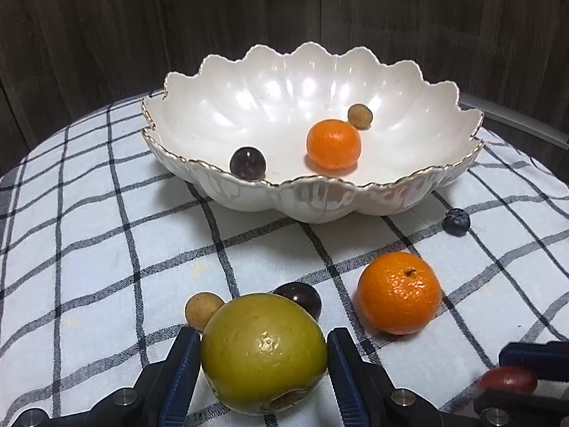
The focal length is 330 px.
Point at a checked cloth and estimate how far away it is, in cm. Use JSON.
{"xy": [99, 246], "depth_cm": 22.6}
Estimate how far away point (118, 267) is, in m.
0.213
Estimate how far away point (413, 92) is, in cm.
28.7
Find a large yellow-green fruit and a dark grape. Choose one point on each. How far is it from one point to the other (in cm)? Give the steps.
Large yellow-green fruit: pixel (262, 345), depth ≈ 10.4 cm
Dark grape: pixel (247, 163), depth ≈ 24.4 cm
Difference in the image plane ≈ 9.8 cm
Depth difference = 24.4 - 10.4 = 14.0 cm
Distance = sqrt(difference in the image plane^2 + depth difference^2) = sqrt(9.8^2 + 14.0^2) = 17.1 cm
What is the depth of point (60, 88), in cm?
45.7
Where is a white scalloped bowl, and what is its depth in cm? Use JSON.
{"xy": [262, 100], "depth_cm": 33.8}
